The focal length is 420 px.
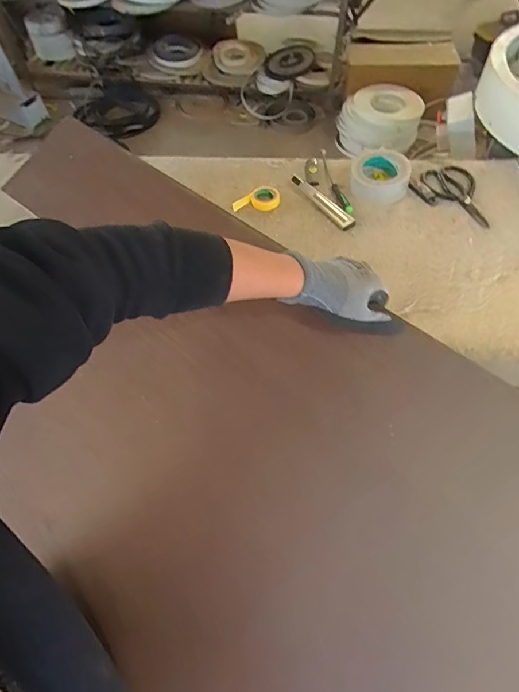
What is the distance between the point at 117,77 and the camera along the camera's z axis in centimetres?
238.0

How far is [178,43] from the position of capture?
2313mm

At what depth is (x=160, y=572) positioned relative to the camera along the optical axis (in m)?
0.565

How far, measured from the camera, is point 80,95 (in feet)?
7.617

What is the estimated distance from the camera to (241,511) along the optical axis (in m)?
0.592

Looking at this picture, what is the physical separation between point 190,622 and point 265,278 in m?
0.463

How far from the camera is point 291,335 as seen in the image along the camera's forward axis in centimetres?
58.2

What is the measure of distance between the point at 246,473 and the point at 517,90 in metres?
1.029

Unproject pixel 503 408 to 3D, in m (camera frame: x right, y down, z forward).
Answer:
(0.323, 0.083, 0.562)

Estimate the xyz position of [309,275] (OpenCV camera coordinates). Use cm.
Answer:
(5.7, -8.1, 48.4)

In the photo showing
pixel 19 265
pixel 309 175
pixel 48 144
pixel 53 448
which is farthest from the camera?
pixel 309 175

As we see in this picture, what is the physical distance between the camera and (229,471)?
1.926 ft

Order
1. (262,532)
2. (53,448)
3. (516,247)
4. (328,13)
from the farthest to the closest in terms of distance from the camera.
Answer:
(328,13) > (516,247) > (262,532) > (53,448)

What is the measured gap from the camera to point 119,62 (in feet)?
7.615

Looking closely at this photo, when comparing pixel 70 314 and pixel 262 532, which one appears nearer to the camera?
pixel 70 314

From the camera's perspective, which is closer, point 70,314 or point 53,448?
point 70,314

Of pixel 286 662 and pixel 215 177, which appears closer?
pixel 286 662

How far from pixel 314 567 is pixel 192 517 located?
18.8 cm

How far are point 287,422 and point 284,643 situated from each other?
0.959 feet

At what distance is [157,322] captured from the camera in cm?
59.0

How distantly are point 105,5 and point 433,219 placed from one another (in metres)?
2.103

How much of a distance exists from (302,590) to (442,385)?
1.125 ft

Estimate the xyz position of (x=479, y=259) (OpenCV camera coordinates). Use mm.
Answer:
(393, -155, 759)
